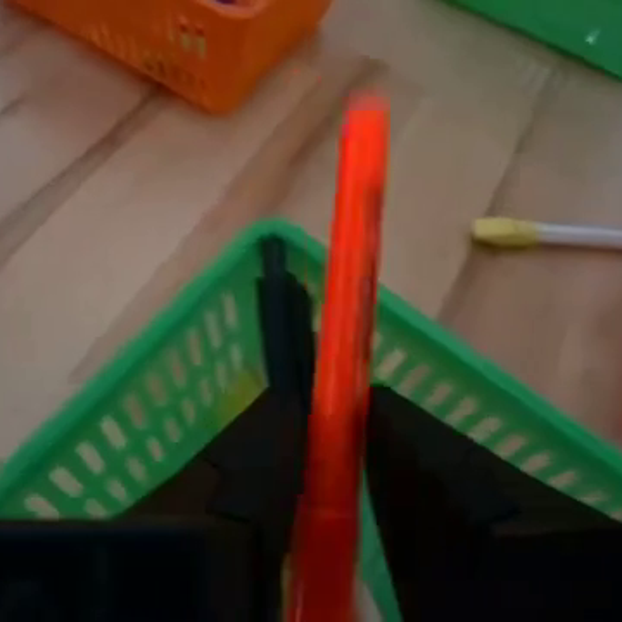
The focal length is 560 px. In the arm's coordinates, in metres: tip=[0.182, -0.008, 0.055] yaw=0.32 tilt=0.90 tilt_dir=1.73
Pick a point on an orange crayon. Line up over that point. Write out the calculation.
Orange crayon: at (336, 329)
Spot straight below the gripper: (335, 413)
Offset right in the image ~ -0.007 m
Offset up in the image ~ 0.005 m
Image right, in the arm's axes = (cos(yaw), sin(yaw)) = (cos(0.32), sin(0.32)) = (0.949, 0.315)
Image up, in the arm's axes = (-sin(yaw), cos(yaw)) = (-0.315, 0.949)
Move = offset right * image right + offset up * image up = -0.007 * (0.949, 0.315) + 0.005 * (-0.315, 0.949) = (-0.008, 0.003) m
Target = tip + move = (0.182, -0.008) + (-0.008, 0.003) = (0.174, -0.005) m
Length of the move = sqrt((-0.008)**2 + 0.003**2) = 0.009 m
Lined up already (within 0.02 m)? 0.009 < 0.02, so yes
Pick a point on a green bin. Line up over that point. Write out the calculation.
Green bin: at (159, 406)
Spot straight below the gripper: (335, 413)
Offset right in the image ~ -0.035 m
Offset up in the image ~ 0.014 m
Image right, in the arm's axes = (cos(yaw), sin(yaw)) = (cos(0.32), sin(0.32)) = (0.949, 0.315)
Image up, in the arm's axes = (-sin(yaw), cos(yaw)) = (-0.315, 0.949)
Move = offset right * image right + offset up * image up = -0.035 * (0.949, 0.315) + 0.014 * (-0.315, 0.949) = (-0.038, 0.002) m
Target = tip + move = (0.182, -0.008) + (-0.038, 0.002) = (0.144, -0.006) m
Length of the move = sqrt((-0.038)**2 + 0.002**2) = 0.038 m
Lined up already (within 0.02 m)? 0.038 >= 0.02, so no
